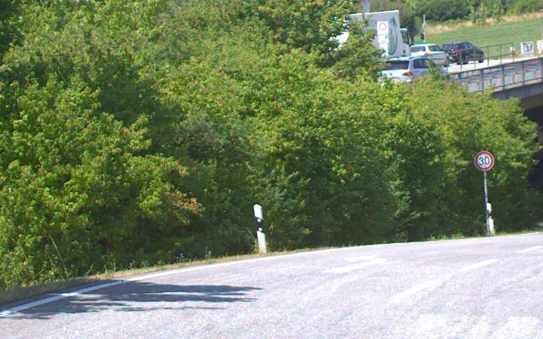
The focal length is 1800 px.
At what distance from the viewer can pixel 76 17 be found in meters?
36.0

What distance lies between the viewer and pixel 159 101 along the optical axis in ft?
96.3

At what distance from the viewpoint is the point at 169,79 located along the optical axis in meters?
31.3

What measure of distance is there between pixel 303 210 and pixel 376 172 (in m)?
4.83

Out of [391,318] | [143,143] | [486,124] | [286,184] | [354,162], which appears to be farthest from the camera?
[486,124]

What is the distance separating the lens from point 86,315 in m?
15.8

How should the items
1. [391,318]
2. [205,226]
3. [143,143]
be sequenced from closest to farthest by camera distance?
[391,318] < [143,143] < [205,226]

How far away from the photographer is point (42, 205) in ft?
81.2

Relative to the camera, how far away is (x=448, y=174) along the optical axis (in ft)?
162

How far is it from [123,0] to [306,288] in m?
17.1

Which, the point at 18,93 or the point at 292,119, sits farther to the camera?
the point at 292,119

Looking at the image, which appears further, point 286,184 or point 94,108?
point 286,184

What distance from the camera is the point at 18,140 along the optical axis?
2543 centimetres

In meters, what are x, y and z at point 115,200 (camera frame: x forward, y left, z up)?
(25.24, 2.19, -0.44)

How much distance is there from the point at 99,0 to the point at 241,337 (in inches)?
887

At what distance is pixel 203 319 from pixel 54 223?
30.9 ft

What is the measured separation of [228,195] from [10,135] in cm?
616

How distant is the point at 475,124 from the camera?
54659 millimetres

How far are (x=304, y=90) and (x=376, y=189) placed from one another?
4.39 metres

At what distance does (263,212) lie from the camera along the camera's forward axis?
32632mm

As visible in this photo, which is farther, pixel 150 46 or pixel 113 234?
pixel 150 46

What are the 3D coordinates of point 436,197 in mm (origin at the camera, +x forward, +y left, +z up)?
(48655, -4487, -742)

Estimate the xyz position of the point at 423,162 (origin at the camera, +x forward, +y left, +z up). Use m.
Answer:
(48.10, -4.08, 0.18)
